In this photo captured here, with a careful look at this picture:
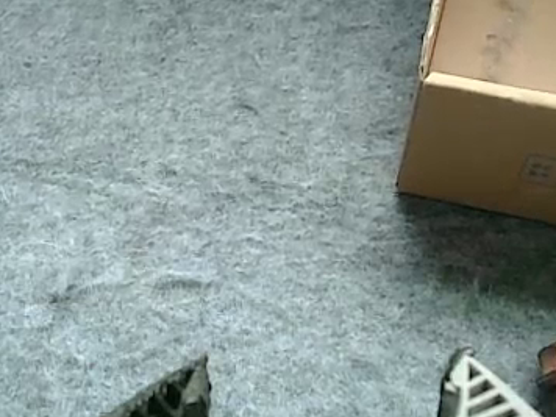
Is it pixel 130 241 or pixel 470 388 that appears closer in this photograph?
pixel 470 388

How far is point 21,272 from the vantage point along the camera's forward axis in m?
0.218

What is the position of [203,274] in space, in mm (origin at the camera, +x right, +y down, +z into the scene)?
(-23, 20, 216)

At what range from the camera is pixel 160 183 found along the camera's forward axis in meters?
0.235

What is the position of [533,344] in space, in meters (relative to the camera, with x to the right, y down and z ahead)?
(0.072, 0.039, 0.201)

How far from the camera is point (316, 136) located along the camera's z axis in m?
0.244

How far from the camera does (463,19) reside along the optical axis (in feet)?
0.873

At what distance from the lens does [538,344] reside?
0.658ft

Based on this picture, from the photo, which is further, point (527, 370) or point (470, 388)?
point (527, 370)

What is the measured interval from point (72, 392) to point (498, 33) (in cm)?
19.0

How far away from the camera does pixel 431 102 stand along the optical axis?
0.188 meters

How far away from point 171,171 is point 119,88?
0.142ft

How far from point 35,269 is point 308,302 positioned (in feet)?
0.285

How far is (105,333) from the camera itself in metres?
0.206

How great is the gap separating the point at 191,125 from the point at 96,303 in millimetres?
73

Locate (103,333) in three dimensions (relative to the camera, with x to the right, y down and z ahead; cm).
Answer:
(-5.2, 3.7, 20.6)

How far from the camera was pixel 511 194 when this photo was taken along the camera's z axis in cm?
21.2

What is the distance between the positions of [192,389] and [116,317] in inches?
3.76

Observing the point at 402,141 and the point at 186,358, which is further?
the point at 402,141

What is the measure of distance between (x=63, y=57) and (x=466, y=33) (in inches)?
5.82

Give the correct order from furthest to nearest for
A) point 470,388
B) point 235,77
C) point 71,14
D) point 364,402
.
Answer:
1. point 71,14
2. point 235,77
3. point 364,402
4. point 470,388

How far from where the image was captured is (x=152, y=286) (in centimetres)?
21.4

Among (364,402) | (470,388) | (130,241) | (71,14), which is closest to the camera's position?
(470,388)
